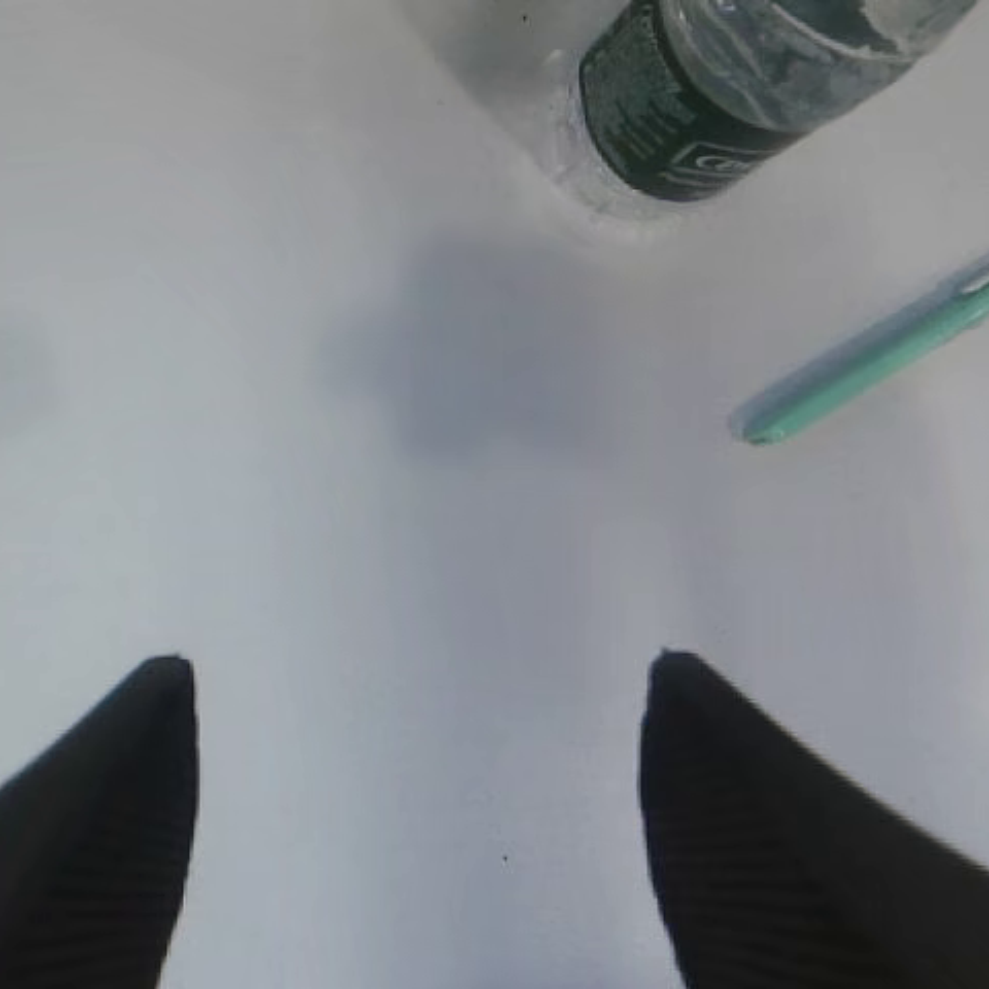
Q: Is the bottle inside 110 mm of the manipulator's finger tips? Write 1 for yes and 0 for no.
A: 0
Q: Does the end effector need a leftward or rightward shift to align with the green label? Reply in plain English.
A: The green label? right.
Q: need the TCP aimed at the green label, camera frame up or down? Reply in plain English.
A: Go up to aim at the green label.
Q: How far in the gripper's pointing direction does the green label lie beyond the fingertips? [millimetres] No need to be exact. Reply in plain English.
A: Something like 178 mm.
